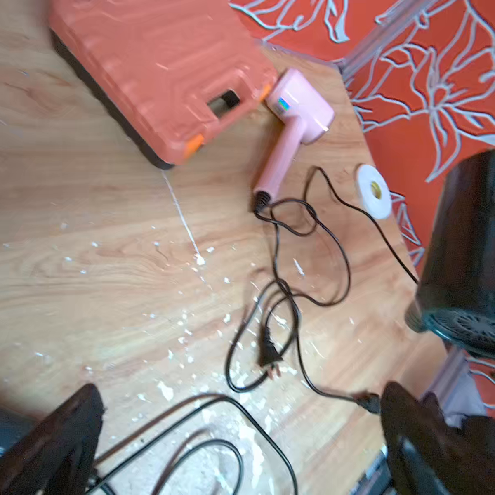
In gripper-forward terms, how far away is the pink hair dryer from the tips?
A. 41.2 cm
B. 20.0 cm
C. 28.7 cm
D. 13.9 cm
-> A
What left-right and up-down translation of the end effector aligns it with the pink hair dryer, leaving depth alone?
A. right by 8.9 cm and up by 7.2 cm
B. left by 8.9 cm and up by 7.2 cm
C. right by 8.9 cm and down by 7.2 cm
D. left by 8.9 cm and down by 7.2 cm
-> A
